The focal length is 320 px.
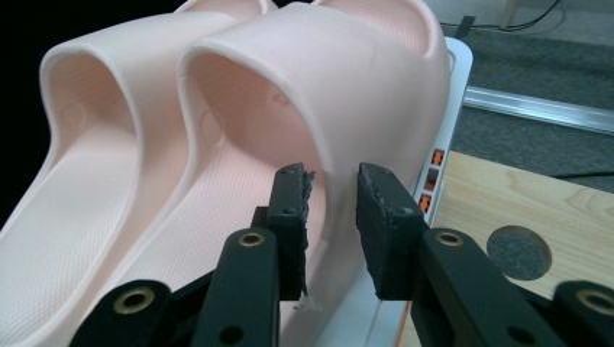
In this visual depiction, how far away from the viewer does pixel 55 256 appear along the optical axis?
18.7 cm

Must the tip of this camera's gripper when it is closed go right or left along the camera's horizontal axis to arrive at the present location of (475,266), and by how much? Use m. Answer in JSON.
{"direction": "right", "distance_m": 0.024}

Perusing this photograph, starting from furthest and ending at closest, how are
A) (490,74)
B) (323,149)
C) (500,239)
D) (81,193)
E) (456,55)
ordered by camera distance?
(490,74)
(500,239)
(456,55)
(81,193)
(323,149)

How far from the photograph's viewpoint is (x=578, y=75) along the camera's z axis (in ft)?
3.37

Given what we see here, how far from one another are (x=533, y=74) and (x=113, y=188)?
130.8 cm

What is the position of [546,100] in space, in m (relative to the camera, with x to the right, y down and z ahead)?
(0.778, -0.238, 1.006)

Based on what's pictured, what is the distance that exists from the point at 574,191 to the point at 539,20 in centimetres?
124.0

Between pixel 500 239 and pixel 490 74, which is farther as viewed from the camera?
pixel 490 74

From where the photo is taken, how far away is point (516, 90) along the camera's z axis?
106.0 cm

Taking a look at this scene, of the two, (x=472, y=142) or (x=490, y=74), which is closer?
(x=472, y=142)

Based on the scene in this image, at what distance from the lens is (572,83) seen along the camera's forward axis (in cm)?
101.9

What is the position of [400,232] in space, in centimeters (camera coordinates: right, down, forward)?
(2.3, 1.4, 7.5)

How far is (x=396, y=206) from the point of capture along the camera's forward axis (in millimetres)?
79

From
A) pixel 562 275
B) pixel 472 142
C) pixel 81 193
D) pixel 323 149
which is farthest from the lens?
pixel 472 142

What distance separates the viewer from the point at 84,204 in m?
0.20

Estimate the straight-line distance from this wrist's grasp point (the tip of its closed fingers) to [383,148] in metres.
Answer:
0.05

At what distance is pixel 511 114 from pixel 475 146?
0.17 m

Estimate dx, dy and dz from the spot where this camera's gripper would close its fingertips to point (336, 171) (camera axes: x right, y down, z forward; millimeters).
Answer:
(2, -9, 1)

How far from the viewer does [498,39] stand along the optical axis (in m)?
1.19

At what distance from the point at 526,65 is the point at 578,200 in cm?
105.3

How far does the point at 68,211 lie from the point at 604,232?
0.42 m

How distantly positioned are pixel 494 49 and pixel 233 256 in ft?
4.63

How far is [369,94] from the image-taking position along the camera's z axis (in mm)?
136

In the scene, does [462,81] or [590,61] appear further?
[590,61]

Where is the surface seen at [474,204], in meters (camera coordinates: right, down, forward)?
(0.167, 0.030, 0.309)

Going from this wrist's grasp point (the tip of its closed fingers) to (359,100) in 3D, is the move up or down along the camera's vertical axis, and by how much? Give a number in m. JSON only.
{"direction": "up", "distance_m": 0.039}

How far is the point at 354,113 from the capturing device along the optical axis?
0.12 m
